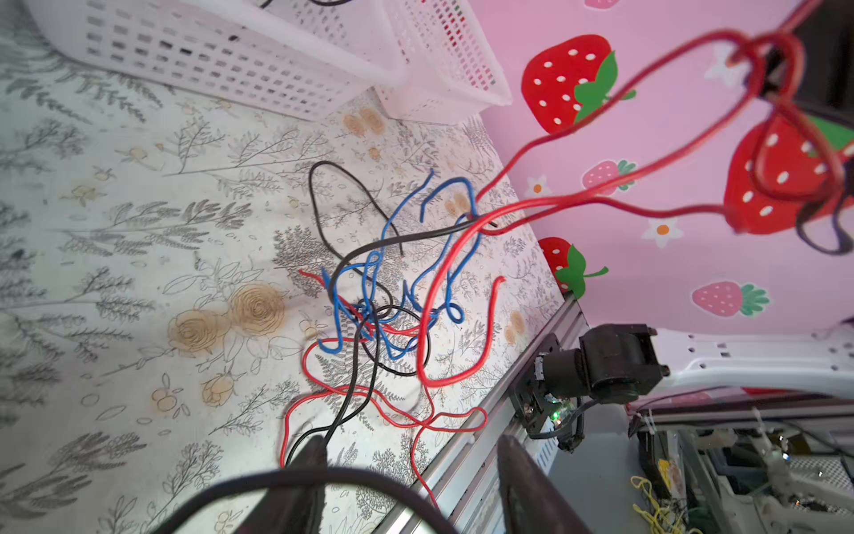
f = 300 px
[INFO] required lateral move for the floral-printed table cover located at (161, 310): left
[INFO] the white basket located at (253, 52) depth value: 20.9 centimeters
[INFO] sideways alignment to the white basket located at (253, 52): 10.9 centimeters to the left
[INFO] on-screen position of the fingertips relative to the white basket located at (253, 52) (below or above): below
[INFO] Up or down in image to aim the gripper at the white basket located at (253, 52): up
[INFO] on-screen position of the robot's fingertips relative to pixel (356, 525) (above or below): above
